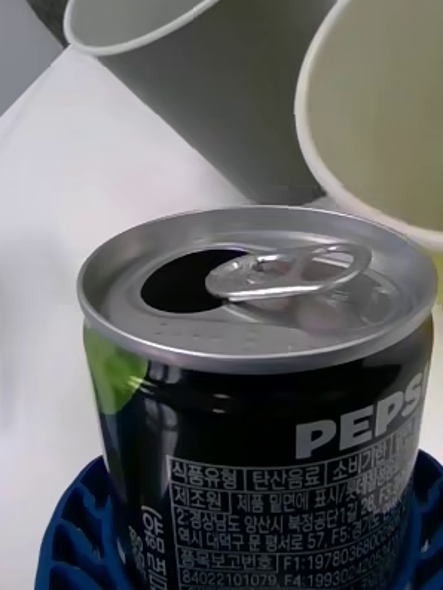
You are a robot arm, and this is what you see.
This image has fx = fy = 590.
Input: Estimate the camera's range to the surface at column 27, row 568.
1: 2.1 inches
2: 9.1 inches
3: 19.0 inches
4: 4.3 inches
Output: 3
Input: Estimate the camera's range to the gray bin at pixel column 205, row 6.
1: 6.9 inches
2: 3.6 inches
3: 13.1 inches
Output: 3
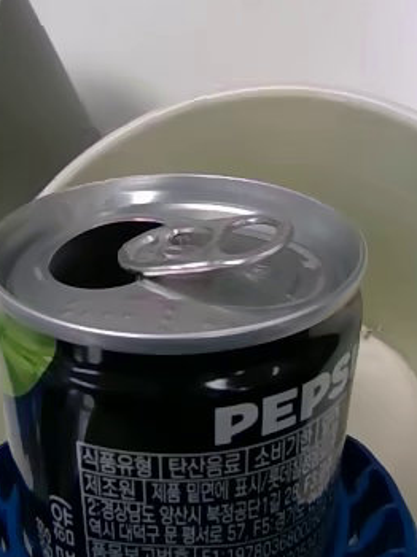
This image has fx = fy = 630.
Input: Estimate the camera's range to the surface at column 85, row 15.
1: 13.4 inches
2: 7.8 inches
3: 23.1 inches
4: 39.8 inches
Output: 3
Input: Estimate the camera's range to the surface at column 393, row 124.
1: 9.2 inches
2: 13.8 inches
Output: 1
